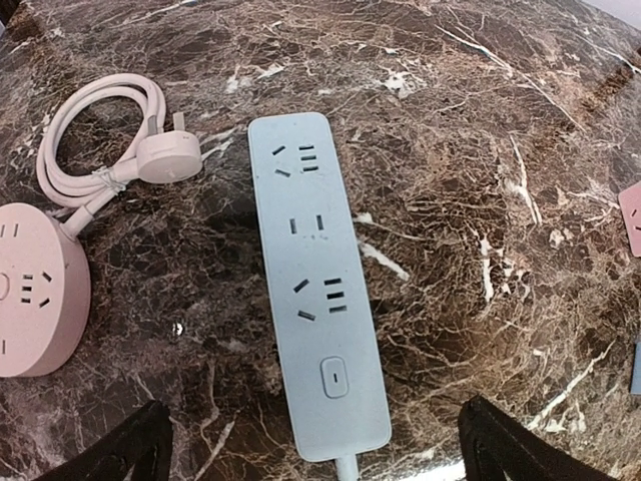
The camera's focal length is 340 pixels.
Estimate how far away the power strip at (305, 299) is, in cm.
15.3
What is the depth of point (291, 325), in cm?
14.7
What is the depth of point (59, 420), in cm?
14.5
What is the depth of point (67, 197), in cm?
17.4
